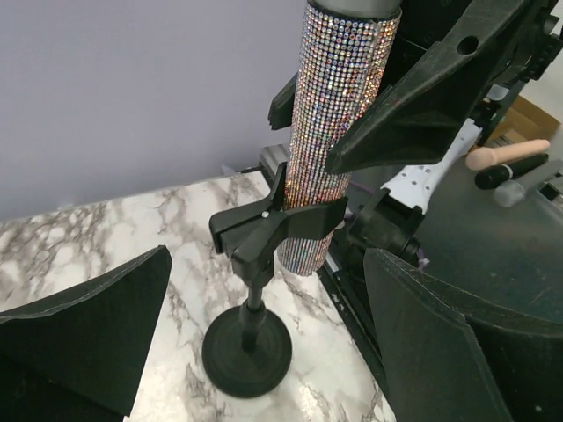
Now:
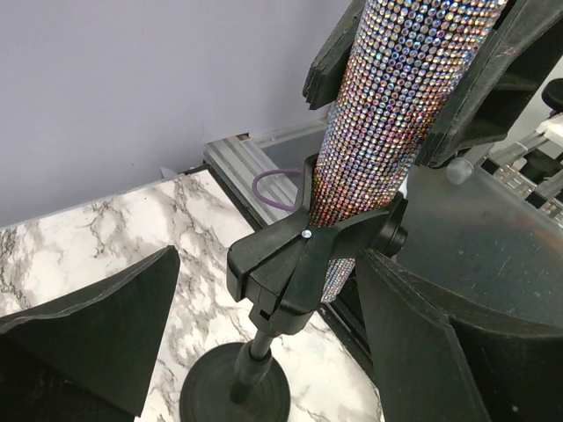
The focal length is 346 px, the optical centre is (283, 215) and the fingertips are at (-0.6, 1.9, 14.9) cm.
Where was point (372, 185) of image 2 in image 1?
[313, 185]
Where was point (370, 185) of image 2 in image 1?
[312, 185]
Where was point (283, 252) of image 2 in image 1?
[247, 224]
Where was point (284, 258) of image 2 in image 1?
[246, 227]
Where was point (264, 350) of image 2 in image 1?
[257, 303]
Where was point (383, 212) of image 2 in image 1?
[322, 206]
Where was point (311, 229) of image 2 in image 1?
[270, 211]
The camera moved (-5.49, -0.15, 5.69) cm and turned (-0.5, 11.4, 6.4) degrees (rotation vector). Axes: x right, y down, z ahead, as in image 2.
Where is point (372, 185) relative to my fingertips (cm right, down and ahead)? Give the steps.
Same point in image 1: (313, 185)
Lens distortion: small
Corrected for the turn = (313, 185) rotated by (0.5, -11.4, -6.4) degrees = (240, 183)
Shift in x = 240 - 372 = -132 px
Pixels from centre = 240 - 283 = -43 px
Depth = (focal length · move right - pixels from centre · move ahead) / shift = (346 · (-5.49) - (-43) · 5.69) / (-132) = (-1899.54 - (-244.67)) / (-132) = -1654.87 / (-132) = 12.5 cm
Right of the camera = (x - centre x) · depth / focal length = (372 - 283) · 12.5 / 346 = 3.2 cm
Down from the camera = (y - centre y) · depth / focal length = (185 - 215) · 12.5 / 346 = -1.1 cm
Offset = (right, down, depth) - fingertips = (3.2, -1.1, 12.5) - (-0.6, 1.9, 14.9) = (3.8, -3.0, -2.4) cm
Between the fingers? no
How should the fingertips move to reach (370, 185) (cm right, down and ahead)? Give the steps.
Same point in image 1: (312, 185)
Lens distortion: small
Corrected for the turn = (312, 185) rotated by (0.5, -11.4, -6.4) degrees = (239, 183)
Shift in x = 239 - 370 = -131 px
Pixels from centre = 239 - 283 = -44 px
Depth = (focal length · move right - pixels from centre · move ahead) / shift = (346 · (-5.49) - (-44) · 5.69) / (-131) = (-1899.54 - (-250.36)) / (-131) = -1649.18 / (-131) = 12.6 cm
Right of the camera = (x - centre x) · depth / focal length = (370 - 283) · 12.6 / 346 = 3.2 cm
Down from the camera = (y - centre y) · depth / focal length = (185 - 215) · 12.6 / 346 = -1.1 cm
Offset = (right, down, depth) - fingertips = (3.2, -1.1, 12.6) - (-0.6, 1.9, 14.9) = (3.8, -3.0, -2.3) cm
Between the fingers? no
